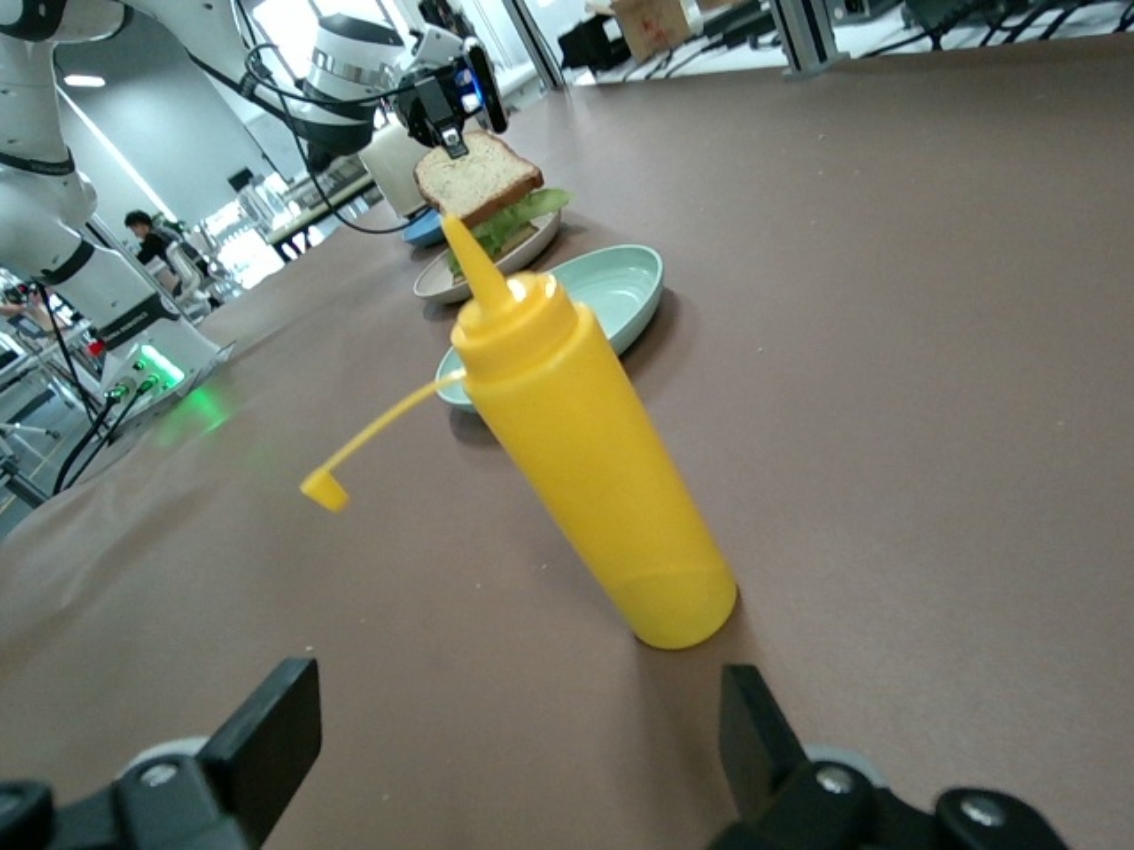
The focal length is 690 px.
How much distance separates the camera from the beige plate located at (434, 284)?

about 32 inches

Tell me if the yellow squeeze bottle would slide into a 4 inches opening without touching the sides.

yes

Farther one, the mint-green plate located at (615, 282) or the yellow squeeze bottle?

the mint-green plate

Please estimate how far the mint-green plate located at (615, 282) lies from the yellow squeeze bottle located at (550, 385).

about 15 inches

